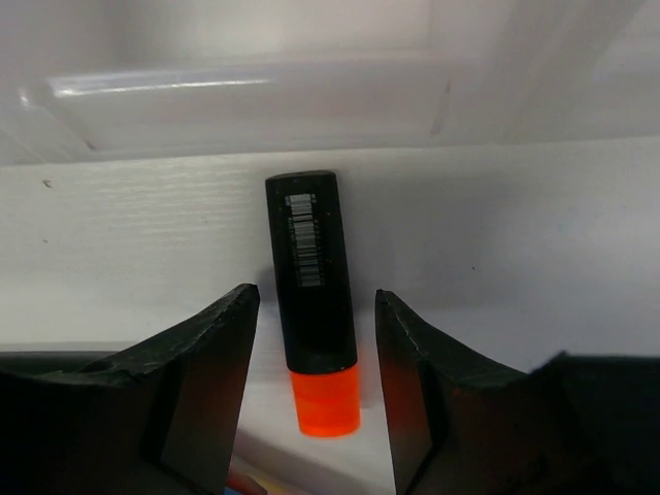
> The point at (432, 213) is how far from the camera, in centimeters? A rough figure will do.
14 centimeters
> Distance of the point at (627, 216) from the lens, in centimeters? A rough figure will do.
14 centimeters
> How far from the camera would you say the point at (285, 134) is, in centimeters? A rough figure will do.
13 centimeters
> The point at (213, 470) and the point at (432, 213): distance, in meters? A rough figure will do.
0.10 meters
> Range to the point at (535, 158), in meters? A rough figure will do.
0.14 meters
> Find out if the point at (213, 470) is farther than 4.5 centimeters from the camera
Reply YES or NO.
YES
